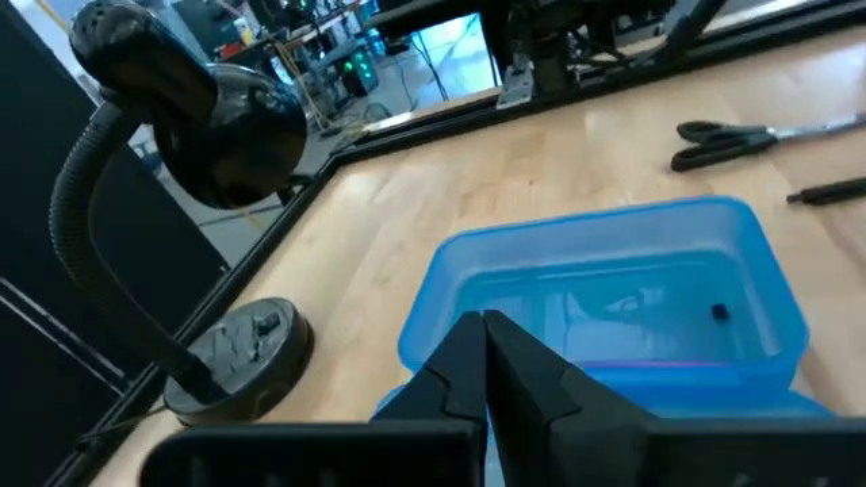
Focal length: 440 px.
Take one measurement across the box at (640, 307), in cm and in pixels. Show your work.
True size ≈ 22.3 cm
Edges: (409, 316), (796, 302)
Size in pixels = √((796 − 409)² + (316 − 302)²) = 387 px
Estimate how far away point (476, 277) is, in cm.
37.0
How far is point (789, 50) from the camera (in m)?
0.49
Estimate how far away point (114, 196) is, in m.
2.09
